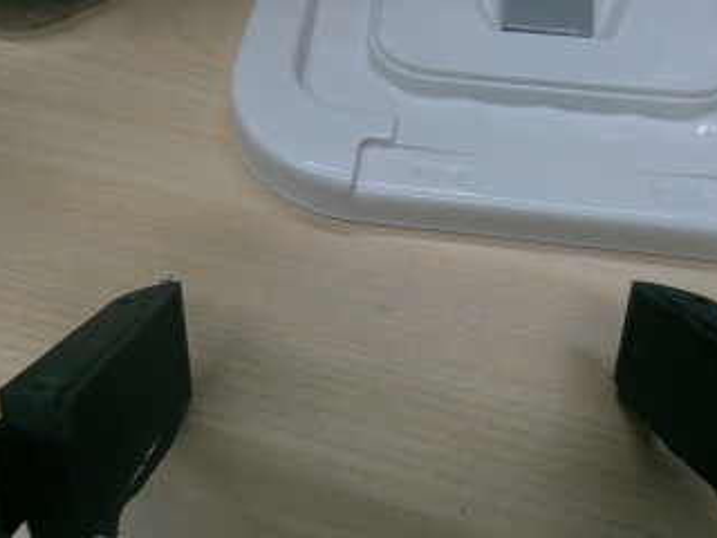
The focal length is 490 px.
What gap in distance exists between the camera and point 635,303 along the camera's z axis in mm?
84

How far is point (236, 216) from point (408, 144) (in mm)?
45

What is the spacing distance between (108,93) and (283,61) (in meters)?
0.056

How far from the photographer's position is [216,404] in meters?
0.098

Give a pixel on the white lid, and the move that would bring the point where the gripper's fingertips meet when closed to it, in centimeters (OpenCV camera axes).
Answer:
(559, 146), offset (4.1, -3.9, 0.7)

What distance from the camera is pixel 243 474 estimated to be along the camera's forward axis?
9.2cm

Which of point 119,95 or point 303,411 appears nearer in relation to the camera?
point 303,411

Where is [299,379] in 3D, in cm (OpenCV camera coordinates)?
(-1.2, 2.3, 10.0)

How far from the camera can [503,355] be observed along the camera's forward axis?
10.3 cm

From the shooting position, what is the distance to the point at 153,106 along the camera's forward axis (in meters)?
0.139

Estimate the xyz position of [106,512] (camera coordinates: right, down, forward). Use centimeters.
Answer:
(-3.2, 3.1, 6.0)

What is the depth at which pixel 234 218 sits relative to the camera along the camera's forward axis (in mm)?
120

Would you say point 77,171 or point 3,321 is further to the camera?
point 77,171

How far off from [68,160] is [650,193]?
14.5cm

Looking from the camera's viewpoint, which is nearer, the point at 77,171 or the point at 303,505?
the point at 303,505

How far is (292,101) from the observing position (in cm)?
11.9

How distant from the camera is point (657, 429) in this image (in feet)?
0.265

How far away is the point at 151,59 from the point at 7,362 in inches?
3.79
